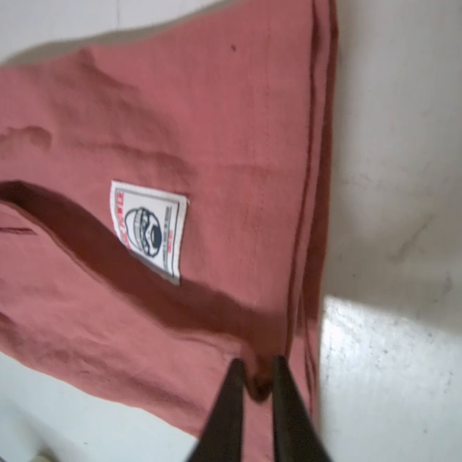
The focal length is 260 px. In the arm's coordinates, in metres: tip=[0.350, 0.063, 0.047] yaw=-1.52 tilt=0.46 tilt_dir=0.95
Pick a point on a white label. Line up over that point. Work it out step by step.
White label: pixel (149, 212)
Going straight down, the gripper lands at: (269, 340)
Error right in the image ≈ -0.062 m
Error up in the image ≈ 0.050 m
Image right, in the arm's axes = (cos(yaw), sin(yaw)) = (cos(-1.52), sin(-1.52)) = (0.051, -0.999)
Image up, in the arm's axes = (-sin(yaw), cos(yaw)) = (0.999, 0.051)
Move = error right · image right + error up · image up = -0.062 · (0.051, -0.999) + 0.050 · (0.999, 0.051) = (0.047, 0.064) m
New position = tip + move = (0.350, 0.063) + (0.047, 0.064) = (0.397, 0.127) m
Length of the move = √(0.047² + 0.064²) = 0.079 m
Lined up before moving (within 0.02 m)? 0.079 ≥ 0.02, so no
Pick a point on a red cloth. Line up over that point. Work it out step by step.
Red cloth: pixel (195, 112)
Going straight down, the gripper lands at: (269, 340)
Error right in the image ≈ -0.033 m
Error up in the image ≈ 0.091 m
Image right, in the arm's axes = (cos(yaw), sin(yaw)) = (cos(-1.52), sin(-1.52)) = (0.051, -0.999)
Image up, in the arm's axes = (-sin(yaw), cos(yaw)) = (0.999, 0.051)
Move = error right · image right + error up · image up = -0.033 · (0.051, -0.999) + 0.091 · (0.999, 0.051) = (0.089, 0.038) m
New position = tip + move = (0.350, 0.063) + (0.089, 0.038) = (0.439, 0.101) m
Length of the move = √(0.089² + 0.038²) = 0.097 m
Lined up before moving (within 0.02 m)? 0.097 ≥ 0.02, so no
